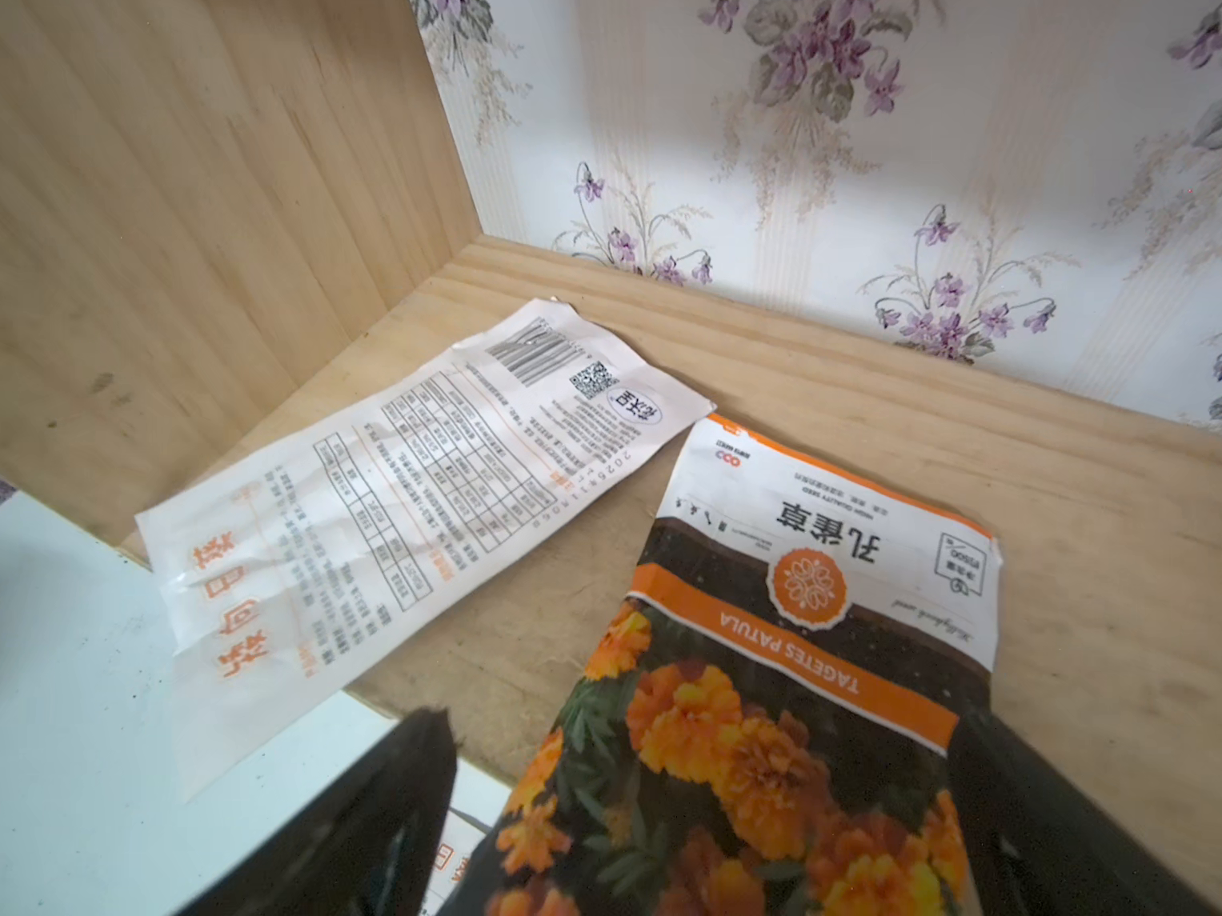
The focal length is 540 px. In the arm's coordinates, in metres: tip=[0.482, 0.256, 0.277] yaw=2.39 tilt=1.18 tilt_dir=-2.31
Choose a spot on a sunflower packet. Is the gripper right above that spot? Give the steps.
Sunflower packet: pixel (735, 781)
Spot straight below the gripper: (695, 795)
Offset right in the picture ≈ 0.010 m
Offset up in the picture ≈ 0.002 m
Picture right, in the arm's axes = (cos(yaw), sin(yaw)) = (cos(2.39), sin(2.39)) = (-0.731, 0.683)
Picture up, in the arm's axes = (-sin(yaw), cos(yaw)) = (-0.683, -0.731)
Move = offset right × picture right + offset up × picture up = 0.010 × (-0.731, 0.683) + 0.002 × (-0.683, -0.731) = (-0.009, 0.005) m
Goal = tip + move = (0.482, 0.256) + (-0.009, 0.005) = (0.473, 0.261) m
Length of the move = √((-0.009)² + 0.005²) = 0.010 m
Lined up (within 0.02 m)? 0.010 < 0.02, so yes
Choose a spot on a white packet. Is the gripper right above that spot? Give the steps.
White packet: pixel (334, 541)
Spot straight below the gripper: (695, 795)
Offset right in the picture ≈ -0.119 m
Offset up in the picture ≈ 0.066 m
Picture right, in the arm's axes = (cos(yaw), sin(yaw)) = (cos(2.39), sin(2.39)) = (-0.731, 0.683)
Picture up, in the arm's axes = (-sin(yaw), cos(yaw)) = (-0.683, -0.731)
Move = offset right × picture right + offset up × picture up = -0.119 × (-0.731, 0.683) + 0.066 × (-0.683, -0.731) = (0.042, -0.130) m
Goal = tip + move = (0.482, 0.256) + (0.042, -0.130) = (0.524, 0.126) m
Length of the move = √(0.042² + (-0.130)²) = 0.137 m
Lined up (within 0.02 m)? 0.137 ≥ 0.02, so no
